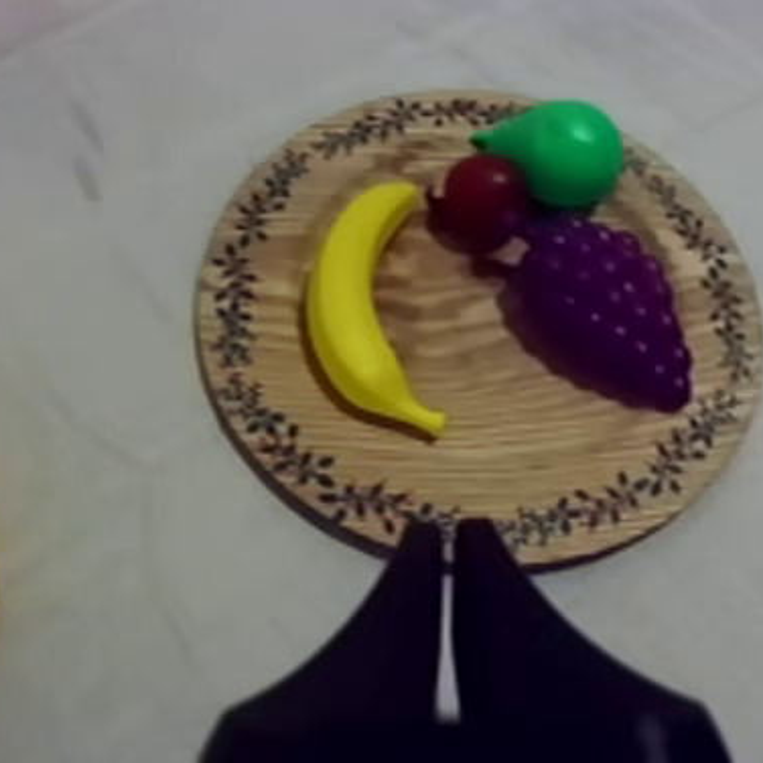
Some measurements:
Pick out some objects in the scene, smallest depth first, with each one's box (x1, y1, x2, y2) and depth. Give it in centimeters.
1. yellow banana: [306, 183, 446, 436], 38.2 cm
2. round wooden plate: [195, 91, 763, 568], 38.7 cm
3. purple grape bunch: [511, 215, 692, 412], 39.2 cm
4. red cherry: [430, 154, 530, 254], 42.7 cm
5. green pear: [473, 99, 623, 207], 43.0 cm

